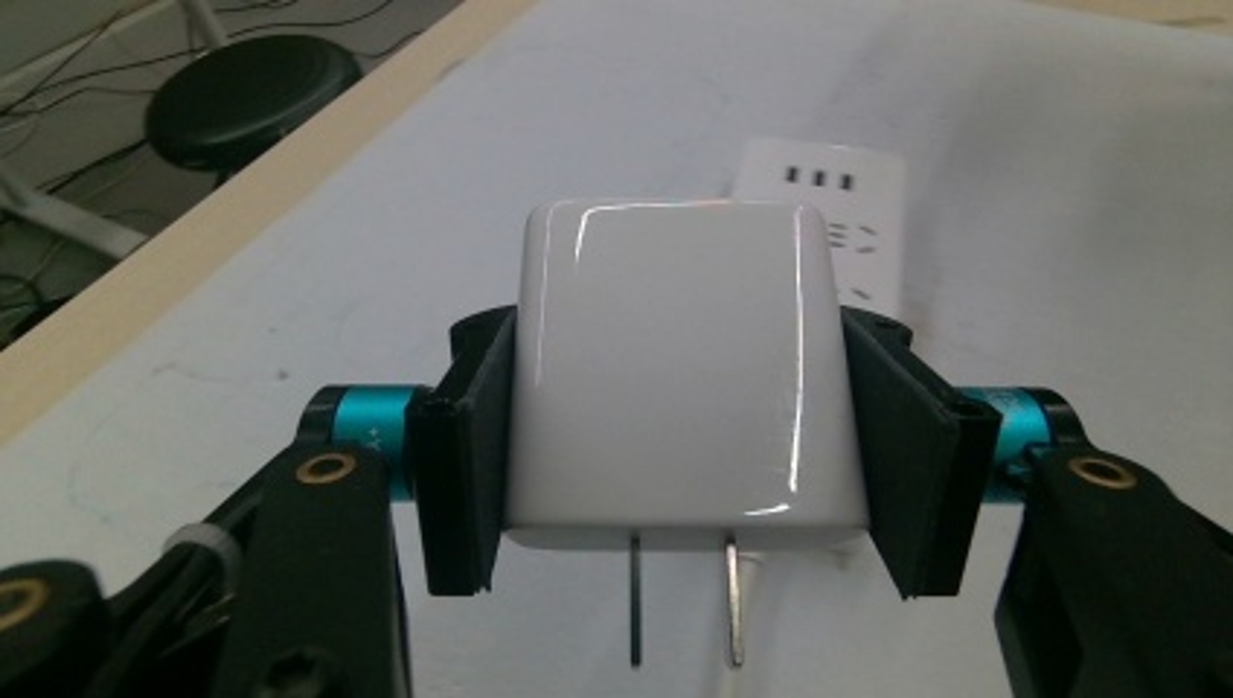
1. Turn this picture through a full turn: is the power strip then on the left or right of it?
right
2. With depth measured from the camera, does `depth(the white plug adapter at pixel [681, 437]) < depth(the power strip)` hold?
yes
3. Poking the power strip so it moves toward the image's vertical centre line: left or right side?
right
